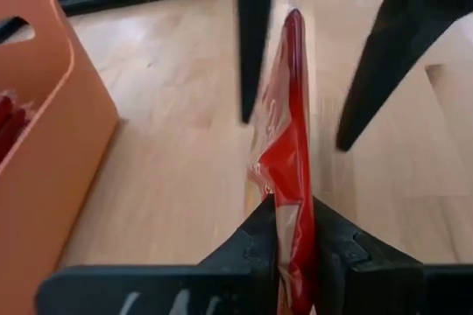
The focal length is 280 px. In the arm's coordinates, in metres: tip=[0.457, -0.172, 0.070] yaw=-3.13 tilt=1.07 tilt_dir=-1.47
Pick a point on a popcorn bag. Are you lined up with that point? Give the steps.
Popcorn bag: at (287, 166)
Going straight down, the gripper lands at: (290, 209)
Offset right in the picture ≈ 0.002 m
Offset up in the picture ≈ -0.002 m
Picture right, in the arm's axes = (cos(yaw), sin(yaw)) = (cos(-3.13), sin(-3.13)) = (-1.000, -0.012)
Picture up, in the arm's axes = (-sin(yaw), cos(yaw)) = (0.012, -1.000)
Move = offset right · picture right + offset up · picture up = 0.002 · (-1.000, -0.012) + (-0.002) · (0.012, -1.000) = (-0.002, 0.002) m
Target = tip + move = (0.457, -0.172) + (-0.002, 0.002) = (0.455, -0.170) m
Length of the move = √((-0.002)² + 0.002²) = 0.003 m
Lined up (within 0.02 m)? 0.003 < 0.02, so yes
